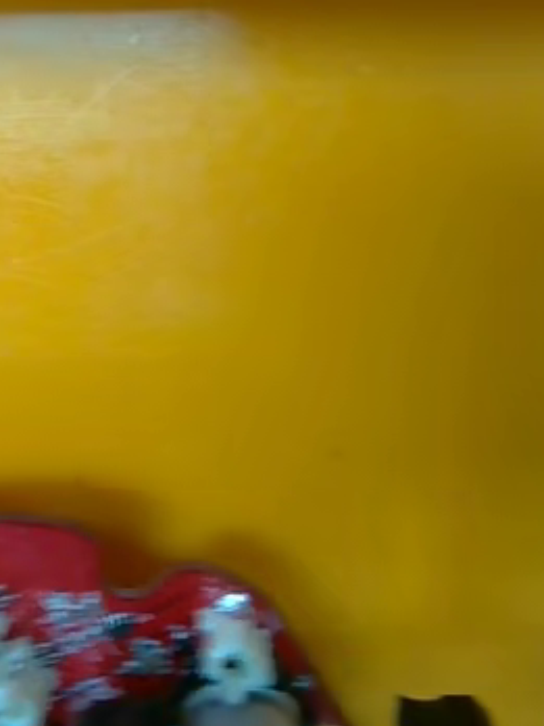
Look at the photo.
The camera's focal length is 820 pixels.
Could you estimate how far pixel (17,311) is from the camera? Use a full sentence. Pixel (17,311) has a depth from the camera of 10.0 centimetres.
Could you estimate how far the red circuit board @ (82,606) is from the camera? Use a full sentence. The red circuit board @ (82,606) has a depth from the camera of 10.1 centimetres.
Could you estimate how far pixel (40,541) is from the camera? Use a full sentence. Pixel (40,541) has a depth from the camera of 9.8 centimetres.
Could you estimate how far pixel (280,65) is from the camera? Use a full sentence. Pixel (280,65) has a depth from the camera of 8.9 centimetres.
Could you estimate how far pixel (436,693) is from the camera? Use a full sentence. Pixel (436,693) has a depth from the camera of 12.1 centimetres.
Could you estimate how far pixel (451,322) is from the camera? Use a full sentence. Pixel (451,322) has a depth from the camera of 10.0 centimetres.
